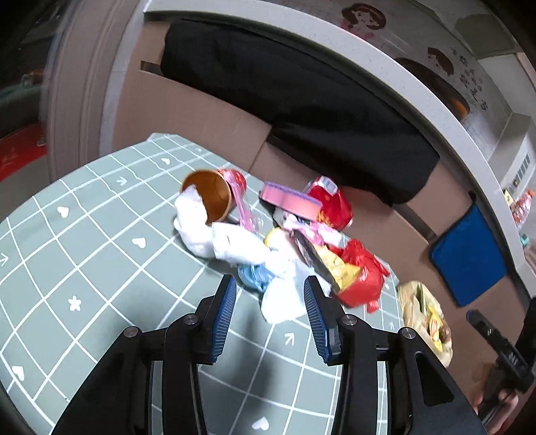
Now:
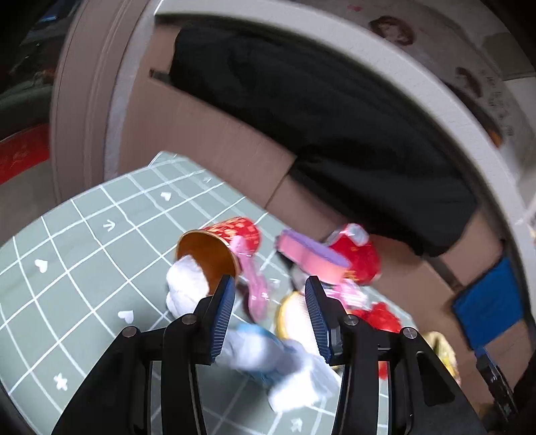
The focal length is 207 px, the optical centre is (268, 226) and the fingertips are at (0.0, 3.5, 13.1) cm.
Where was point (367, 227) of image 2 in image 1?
[337, 179]
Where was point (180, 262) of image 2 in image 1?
[184, 192]
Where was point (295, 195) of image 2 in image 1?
[274, 157]
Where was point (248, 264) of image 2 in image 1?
[239, 200]
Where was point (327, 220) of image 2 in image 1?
[301, 176]
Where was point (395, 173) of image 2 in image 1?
[358, 132]
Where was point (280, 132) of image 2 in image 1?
[258, 106]
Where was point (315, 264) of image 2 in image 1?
[293, 202]
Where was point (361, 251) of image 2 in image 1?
[333, 200]
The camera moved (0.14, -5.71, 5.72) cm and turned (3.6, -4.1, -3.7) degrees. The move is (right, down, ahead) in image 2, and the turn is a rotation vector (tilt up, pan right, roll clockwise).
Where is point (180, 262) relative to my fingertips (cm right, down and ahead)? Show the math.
Same point in image 1: (184, 192)
Lens distortion: too large to triangulate
Estimated depth ≈ 15.9 cm
Right of the camera ≈ -7.3 cm
Down from the camera ≈ 3.0 cm
From the fingertips = (right, down, depth) − fingertips = (-7.3, 3.0, 15.9) − (0.0, 3.5, 13.1) = (-7.3, -0.5, 2.8) cm
Between the fingers? no
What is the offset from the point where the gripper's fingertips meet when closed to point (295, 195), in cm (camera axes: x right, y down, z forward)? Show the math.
Same point in image 1: (274, 157)
Lens distortion: too large to triangulate
Estimated depth ≈ 34.7 cm
Right of the camera ≈ 4.7 cm
Down from the camera ≈ -5.2 cm
From the fingertips = (right, down, depth) − fingertips = (4.7, -5.2, 34.7) − (0.0, 3.5, 13.1) = (4.7, -8.7, 21.6) cm
Between the fingers? no
